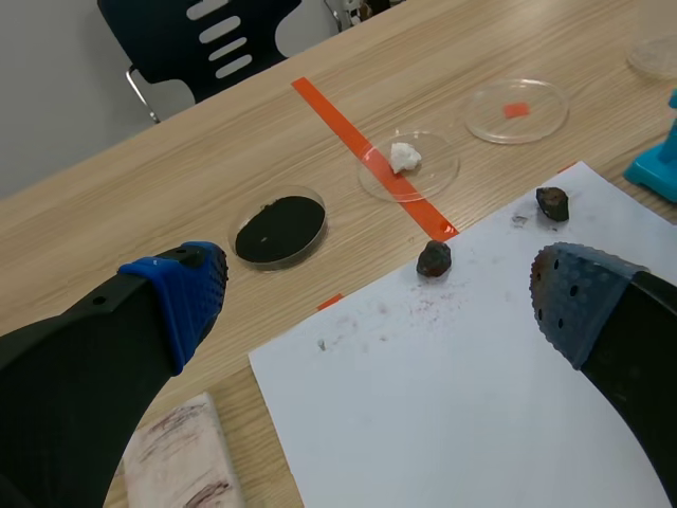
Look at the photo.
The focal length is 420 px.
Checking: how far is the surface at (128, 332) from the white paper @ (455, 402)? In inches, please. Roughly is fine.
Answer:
8 inches
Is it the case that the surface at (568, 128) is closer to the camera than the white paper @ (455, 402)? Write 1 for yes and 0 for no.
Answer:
0
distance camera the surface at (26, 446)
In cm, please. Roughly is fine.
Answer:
6 centimetres
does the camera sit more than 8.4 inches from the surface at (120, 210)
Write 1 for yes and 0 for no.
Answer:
1
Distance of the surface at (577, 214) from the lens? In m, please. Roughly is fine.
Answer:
0.30 metres
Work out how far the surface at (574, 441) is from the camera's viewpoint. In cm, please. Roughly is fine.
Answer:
22 centimetres
